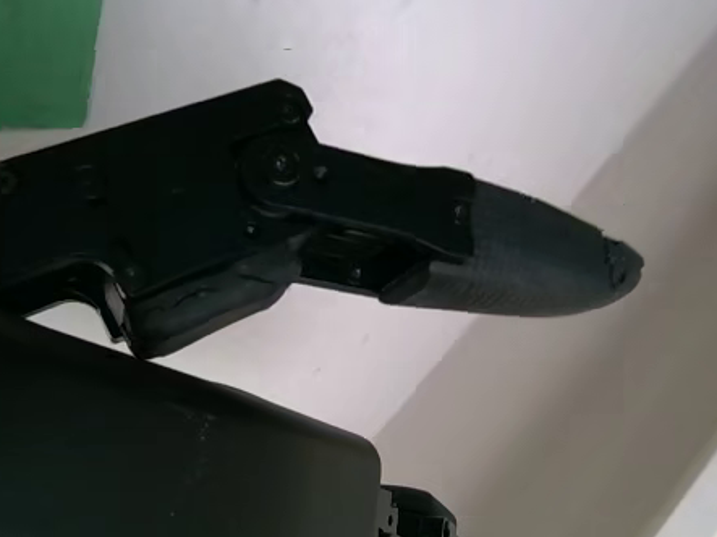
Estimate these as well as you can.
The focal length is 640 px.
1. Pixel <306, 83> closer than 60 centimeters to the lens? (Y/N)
Y
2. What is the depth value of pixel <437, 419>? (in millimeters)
Approx. 636 millimeters
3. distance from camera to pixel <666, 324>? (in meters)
Approx. 0.736 meters
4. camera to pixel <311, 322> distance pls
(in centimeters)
Approx. 40.0 centimeters
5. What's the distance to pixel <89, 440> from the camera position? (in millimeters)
Approx. 59 millimeters
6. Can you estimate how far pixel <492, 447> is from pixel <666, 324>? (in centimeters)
Approx. 25.5 centimeters
